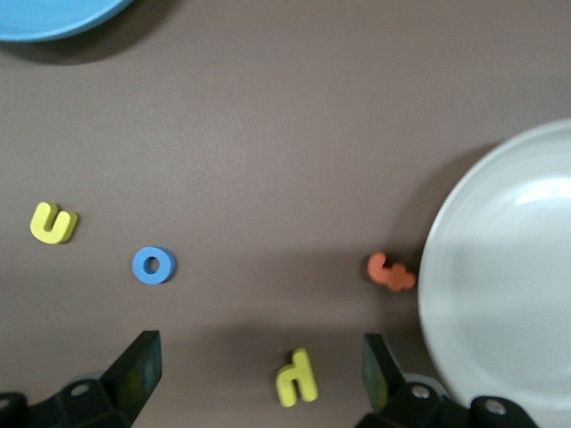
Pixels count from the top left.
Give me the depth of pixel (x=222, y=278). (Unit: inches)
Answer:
The depth is 9.0 in.
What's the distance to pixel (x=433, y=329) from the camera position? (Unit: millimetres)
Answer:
The depth is 205 mm.
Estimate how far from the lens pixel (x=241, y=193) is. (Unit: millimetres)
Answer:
Approximately 228 mm.
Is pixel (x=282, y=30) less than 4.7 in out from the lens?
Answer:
no
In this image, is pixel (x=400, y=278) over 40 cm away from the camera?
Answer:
no
